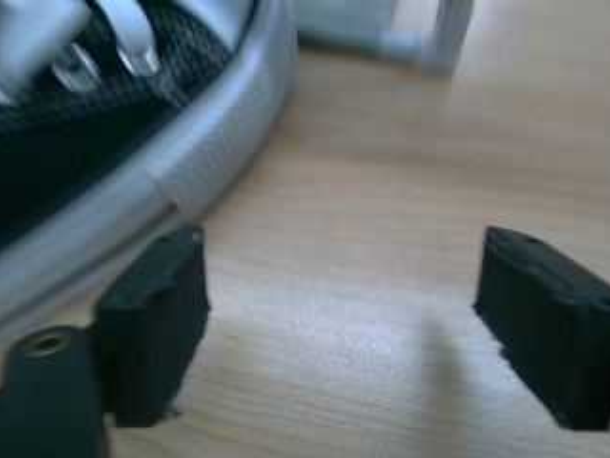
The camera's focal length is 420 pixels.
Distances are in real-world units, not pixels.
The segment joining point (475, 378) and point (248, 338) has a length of 2.5 in.
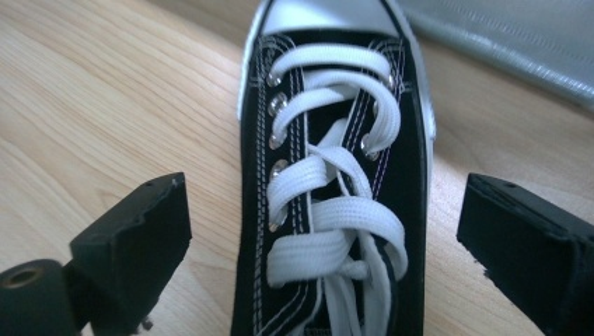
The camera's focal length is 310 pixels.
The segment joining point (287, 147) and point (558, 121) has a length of 5.7 in.
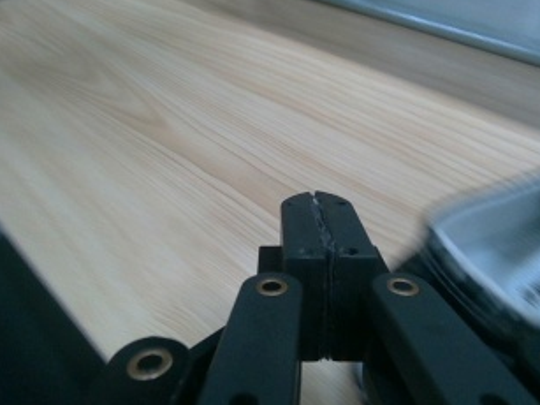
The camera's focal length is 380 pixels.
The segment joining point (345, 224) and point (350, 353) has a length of 1.1 in.
